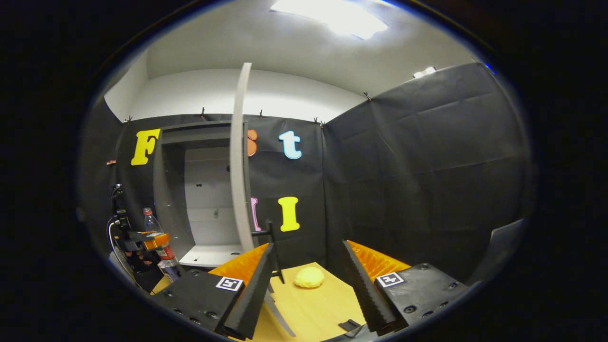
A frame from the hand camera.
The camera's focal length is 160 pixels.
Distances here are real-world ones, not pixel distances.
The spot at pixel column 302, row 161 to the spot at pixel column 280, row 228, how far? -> 60.8 centimeters
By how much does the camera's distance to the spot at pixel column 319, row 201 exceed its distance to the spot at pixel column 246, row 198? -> 75.0 centimeters
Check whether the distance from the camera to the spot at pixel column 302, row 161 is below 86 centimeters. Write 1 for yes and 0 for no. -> 0
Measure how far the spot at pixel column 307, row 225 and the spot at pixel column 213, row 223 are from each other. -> 68.3 centimeters
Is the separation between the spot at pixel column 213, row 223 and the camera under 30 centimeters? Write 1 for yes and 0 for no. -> 0
